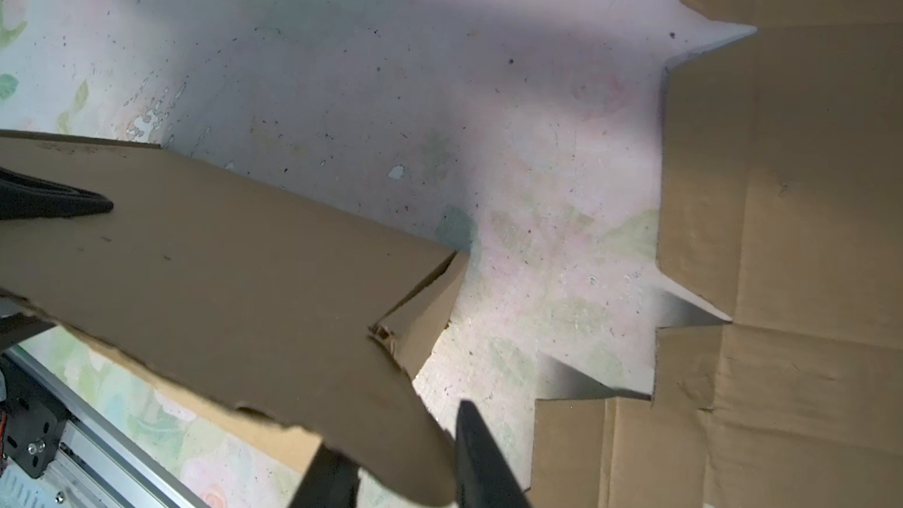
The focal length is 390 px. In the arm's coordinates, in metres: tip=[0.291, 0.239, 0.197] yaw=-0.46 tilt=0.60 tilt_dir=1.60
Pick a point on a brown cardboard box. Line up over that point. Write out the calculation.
Brown cardboard box: pixel (803, 231)
Where the gripper would land: (396, 423)
Error right in the image ≈ 0.179 m
Error up in the image ≈ 0.040 m
Image right, in the arm's axes = (cos(yaw), sin(yaw)) = (cos(-0.46), sin(-0.46)) = (0.896, -0.444)
Image up, in the arm's axes = (-sin(yaw), cos(yaw)) = (0.444, 0.896)
Move = error right × image right + error up × image up = 0.179 × (0.896, -0.444) + 0.040 × (0.444, 0.896) = (0.178, -0.044) m
New position = tip + move = (0.291, 0.239) + (0.178, -0.044) = (0.469, 0.195) m
Distance to move = √(0.178² + (-0.044)²) = 0.183 m
Already lined up (within 0.02 m)? 0.183 ≥ 0.02, so no
